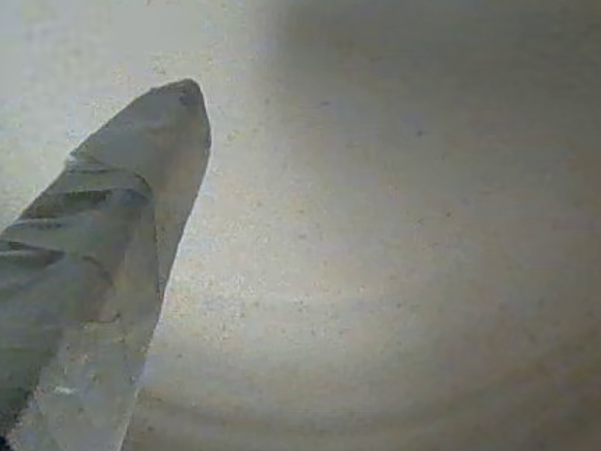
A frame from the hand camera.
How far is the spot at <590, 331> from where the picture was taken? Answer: It's 13.2 cm away.
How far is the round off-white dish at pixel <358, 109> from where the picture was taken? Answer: It's 14.7 cm away.
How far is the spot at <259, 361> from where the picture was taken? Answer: It's 15.2 cm away.
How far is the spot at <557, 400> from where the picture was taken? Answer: It's 13.3 cm away.
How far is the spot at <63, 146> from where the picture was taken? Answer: It's 16.6 cm away.
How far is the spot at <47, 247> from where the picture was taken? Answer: It's 10.1 cm away.
